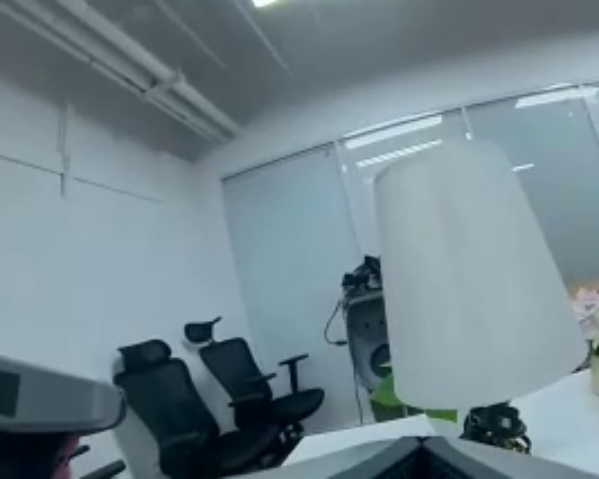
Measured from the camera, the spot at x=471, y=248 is 18cm away.
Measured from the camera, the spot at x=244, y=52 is 321cm away.
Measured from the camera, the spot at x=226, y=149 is 315cm away.
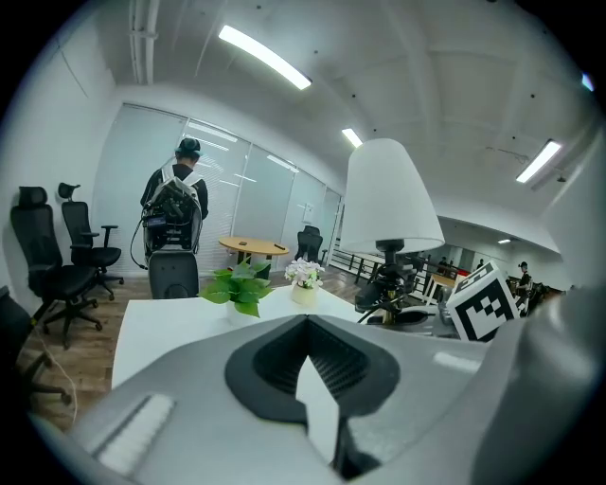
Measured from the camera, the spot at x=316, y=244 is 253cm away.
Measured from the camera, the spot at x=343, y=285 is 290cm away.
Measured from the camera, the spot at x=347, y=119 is 229cm away.
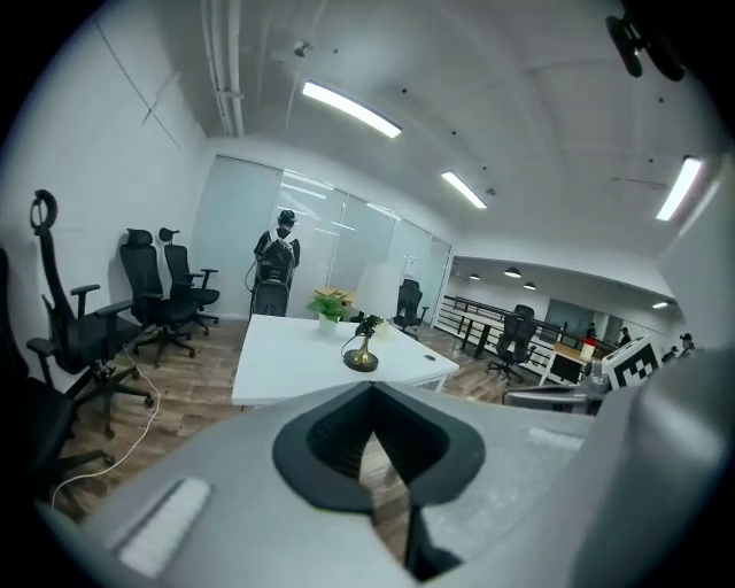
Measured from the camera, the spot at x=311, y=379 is 47cm away.
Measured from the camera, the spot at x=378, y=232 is 301cm away.
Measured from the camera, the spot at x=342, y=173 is 246cm away.
